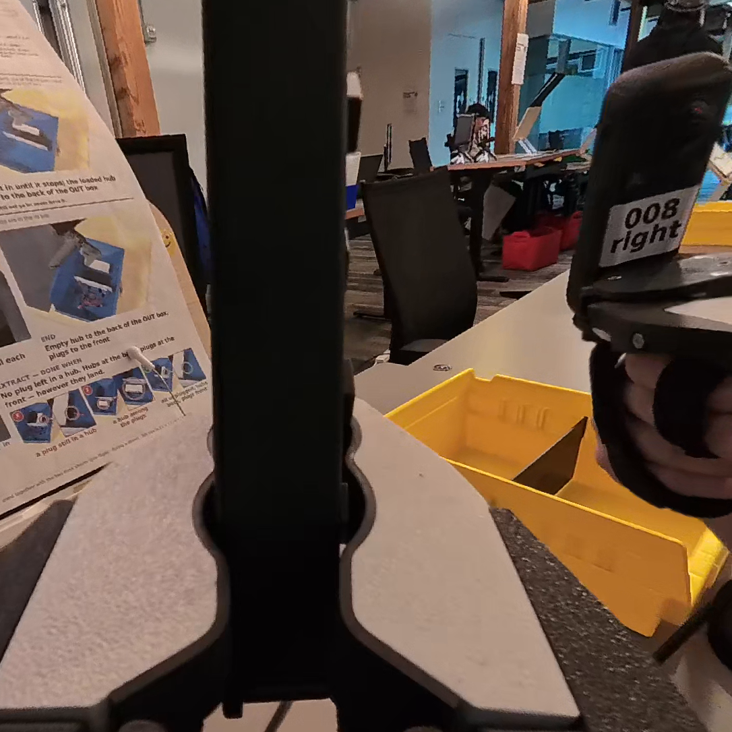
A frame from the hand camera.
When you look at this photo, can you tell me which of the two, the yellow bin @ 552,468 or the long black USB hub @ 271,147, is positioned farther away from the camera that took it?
The yellow bin
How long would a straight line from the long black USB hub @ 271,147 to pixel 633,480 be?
25.2 cm
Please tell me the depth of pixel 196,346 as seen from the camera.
49.5 cm
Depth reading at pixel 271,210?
8.3 cm
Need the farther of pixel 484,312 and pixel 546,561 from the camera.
Pixel 484,312
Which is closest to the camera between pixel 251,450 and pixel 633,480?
Pixel 251,450
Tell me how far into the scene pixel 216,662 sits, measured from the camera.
6.5 cm
